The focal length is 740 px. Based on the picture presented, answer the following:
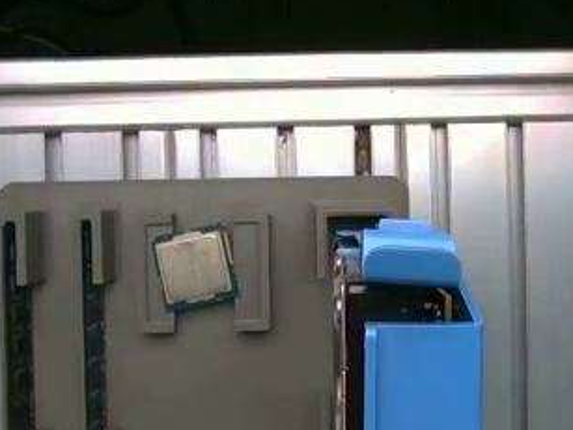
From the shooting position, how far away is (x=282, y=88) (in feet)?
1.259

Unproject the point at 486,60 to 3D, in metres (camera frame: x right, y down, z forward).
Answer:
(0.104, -0.080, 0.376)

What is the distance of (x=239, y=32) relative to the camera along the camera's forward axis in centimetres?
121.3

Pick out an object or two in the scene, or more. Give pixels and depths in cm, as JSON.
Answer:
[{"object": "disk", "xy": [422, 376], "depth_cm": 11.7}]

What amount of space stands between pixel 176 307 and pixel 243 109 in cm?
10.6

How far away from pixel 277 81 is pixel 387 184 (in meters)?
0.078

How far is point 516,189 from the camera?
38.1cm

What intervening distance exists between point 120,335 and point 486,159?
20.8 centimetres

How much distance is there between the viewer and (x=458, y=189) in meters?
0.381

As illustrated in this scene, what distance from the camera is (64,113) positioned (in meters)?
0.390

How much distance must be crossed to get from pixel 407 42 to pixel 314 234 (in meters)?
0.897

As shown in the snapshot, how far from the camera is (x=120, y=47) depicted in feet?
4.024

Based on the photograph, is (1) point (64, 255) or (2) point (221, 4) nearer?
(1) point (64, 255)

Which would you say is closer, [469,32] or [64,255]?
[64,255]

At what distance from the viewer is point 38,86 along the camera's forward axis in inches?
15.31

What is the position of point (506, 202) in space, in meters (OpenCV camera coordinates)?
(0.116, -0.006, 0.380)

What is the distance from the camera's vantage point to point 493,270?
0.381 m

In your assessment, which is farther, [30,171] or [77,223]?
[30,171]
